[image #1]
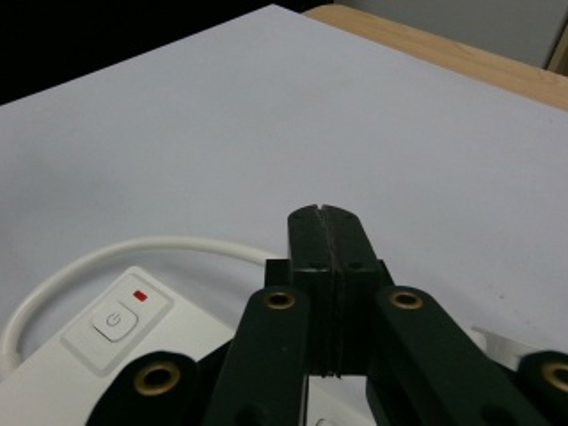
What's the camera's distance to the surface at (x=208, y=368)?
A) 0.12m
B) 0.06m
B
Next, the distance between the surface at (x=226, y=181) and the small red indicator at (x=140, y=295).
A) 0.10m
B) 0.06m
A
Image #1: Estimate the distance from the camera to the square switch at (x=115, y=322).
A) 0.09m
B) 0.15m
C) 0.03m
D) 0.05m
B
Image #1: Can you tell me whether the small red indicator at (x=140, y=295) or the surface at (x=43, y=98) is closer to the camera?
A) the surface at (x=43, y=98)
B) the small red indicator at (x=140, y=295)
B
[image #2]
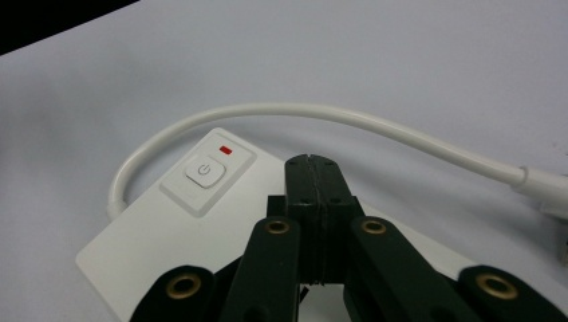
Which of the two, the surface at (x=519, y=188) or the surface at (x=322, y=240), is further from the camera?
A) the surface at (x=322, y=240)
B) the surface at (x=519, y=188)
B
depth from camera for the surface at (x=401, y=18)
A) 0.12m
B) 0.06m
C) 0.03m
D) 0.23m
D
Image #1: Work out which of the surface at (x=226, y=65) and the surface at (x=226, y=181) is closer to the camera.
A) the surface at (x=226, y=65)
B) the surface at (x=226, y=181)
B
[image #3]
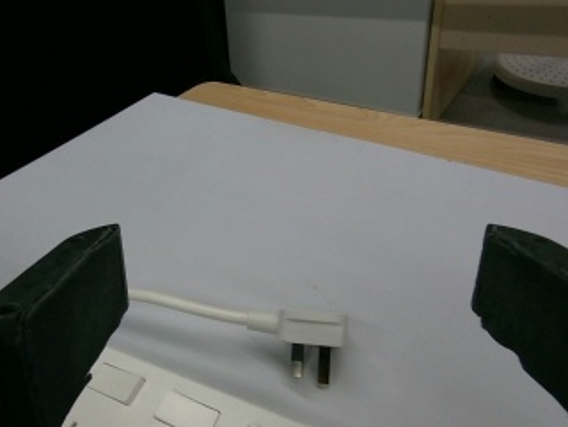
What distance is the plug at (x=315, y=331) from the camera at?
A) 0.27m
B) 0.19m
B
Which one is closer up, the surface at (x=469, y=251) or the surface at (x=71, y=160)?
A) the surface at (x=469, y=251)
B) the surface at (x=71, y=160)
A
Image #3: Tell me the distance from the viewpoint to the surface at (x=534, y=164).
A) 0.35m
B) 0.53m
A
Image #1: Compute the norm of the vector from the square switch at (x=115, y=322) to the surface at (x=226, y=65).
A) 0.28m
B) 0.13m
A
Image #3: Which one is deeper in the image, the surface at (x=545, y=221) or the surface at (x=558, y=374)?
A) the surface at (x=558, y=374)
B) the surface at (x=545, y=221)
B
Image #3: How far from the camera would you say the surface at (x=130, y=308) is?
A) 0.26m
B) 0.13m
A
